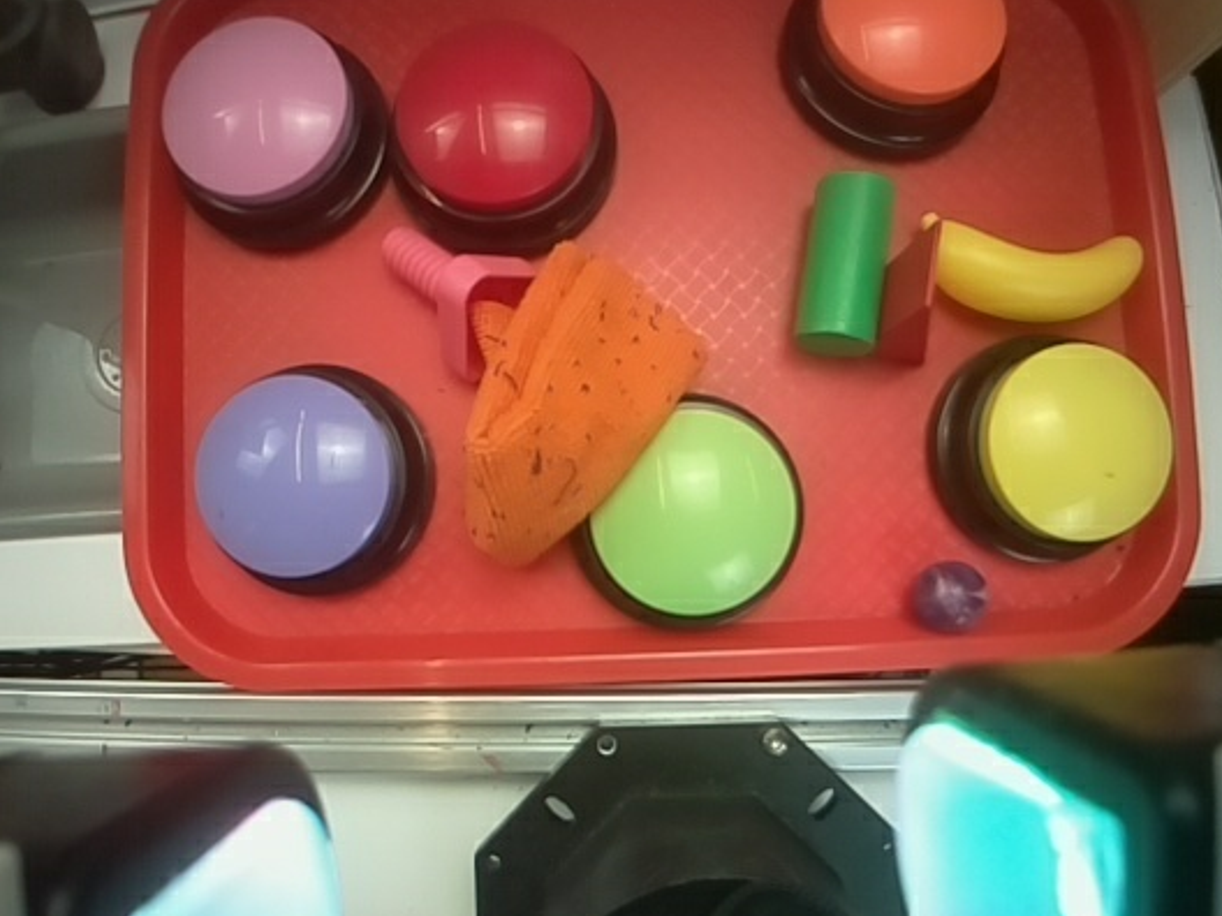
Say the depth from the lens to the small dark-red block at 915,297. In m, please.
about 0.26 m
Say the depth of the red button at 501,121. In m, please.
about 0.26 m
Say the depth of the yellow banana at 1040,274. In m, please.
about 0.28 m
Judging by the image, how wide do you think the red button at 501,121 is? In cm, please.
about 7 cm
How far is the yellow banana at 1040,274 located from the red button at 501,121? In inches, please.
about 8 in
